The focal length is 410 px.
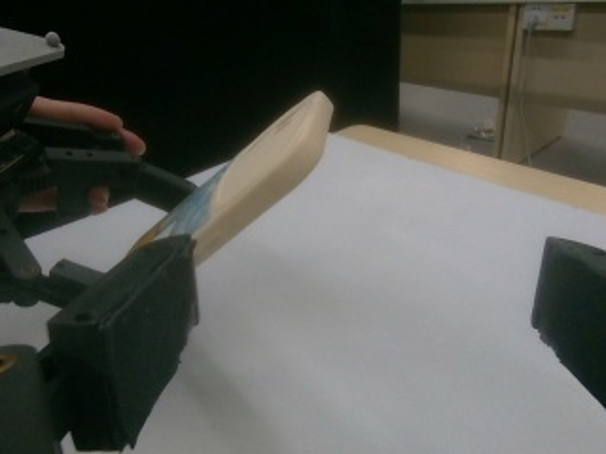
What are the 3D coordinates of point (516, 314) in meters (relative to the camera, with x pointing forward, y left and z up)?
(0.280, -0.150, -0.062)

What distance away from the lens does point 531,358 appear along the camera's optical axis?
9.82 inches

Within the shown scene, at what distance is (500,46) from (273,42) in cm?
94.0

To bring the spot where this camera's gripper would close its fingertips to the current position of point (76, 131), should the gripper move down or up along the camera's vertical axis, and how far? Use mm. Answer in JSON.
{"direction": "up", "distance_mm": 62}

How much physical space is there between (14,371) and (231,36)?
1164 mm

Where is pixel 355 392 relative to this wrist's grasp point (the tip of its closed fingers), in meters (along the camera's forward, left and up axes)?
(0.136, -0.016, -0.094)

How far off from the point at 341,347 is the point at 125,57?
0.872 meters

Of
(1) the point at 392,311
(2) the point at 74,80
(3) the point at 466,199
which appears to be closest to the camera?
(1) the point at 392,311

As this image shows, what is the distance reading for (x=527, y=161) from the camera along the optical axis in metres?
1.807

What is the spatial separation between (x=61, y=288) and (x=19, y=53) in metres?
0.101

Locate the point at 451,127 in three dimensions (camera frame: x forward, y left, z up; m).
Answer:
(2.260, -0.836, 0.558)

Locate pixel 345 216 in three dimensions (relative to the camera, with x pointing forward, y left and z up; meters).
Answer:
(0.420, -0.044, 0.011)

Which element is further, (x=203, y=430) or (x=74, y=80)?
(x=74, y=80)

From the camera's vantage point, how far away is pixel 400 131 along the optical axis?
2323mm

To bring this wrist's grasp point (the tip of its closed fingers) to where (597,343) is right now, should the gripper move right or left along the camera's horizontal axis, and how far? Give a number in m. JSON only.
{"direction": "right", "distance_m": 0.041}

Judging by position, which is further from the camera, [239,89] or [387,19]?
[387,19]

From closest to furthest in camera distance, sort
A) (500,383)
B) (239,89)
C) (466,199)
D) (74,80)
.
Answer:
(500,383) < (466,199) < (74,80) < (239,89)

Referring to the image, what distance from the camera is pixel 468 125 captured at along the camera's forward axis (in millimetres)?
2243

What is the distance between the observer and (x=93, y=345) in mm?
61

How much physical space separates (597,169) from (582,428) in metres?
1.895

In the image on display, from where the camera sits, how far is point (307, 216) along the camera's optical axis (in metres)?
0.430

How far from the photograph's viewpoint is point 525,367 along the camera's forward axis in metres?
0.244

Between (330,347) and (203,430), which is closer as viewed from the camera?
(203,430)

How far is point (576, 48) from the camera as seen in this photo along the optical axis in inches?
53.32

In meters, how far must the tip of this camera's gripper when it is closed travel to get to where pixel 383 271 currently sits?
0.236

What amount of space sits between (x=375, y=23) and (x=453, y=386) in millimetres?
1355

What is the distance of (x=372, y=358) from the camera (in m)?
0.268
